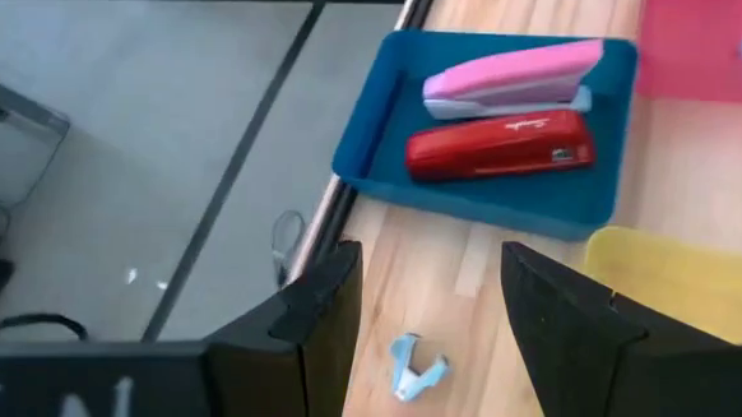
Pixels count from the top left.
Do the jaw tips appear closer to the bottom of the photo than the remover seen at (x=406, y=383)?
No.
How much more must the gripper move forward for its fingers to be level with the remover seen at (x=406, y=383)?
17.9 centimeters.
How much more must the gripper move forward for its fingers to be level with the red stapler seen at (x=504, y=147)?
27.2 centimeters.
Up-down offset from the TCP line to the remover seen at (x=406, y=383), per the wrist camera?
21.9 centimeters down.
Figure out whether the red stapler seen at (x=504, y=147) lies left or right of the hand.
Right.
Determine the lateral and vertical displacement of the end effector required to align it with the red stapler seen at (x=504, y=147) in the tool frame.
8.6 centimeters right; 3.5 centimeters down.
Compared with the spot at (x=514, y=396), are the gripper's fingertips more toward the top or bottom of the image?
Top.
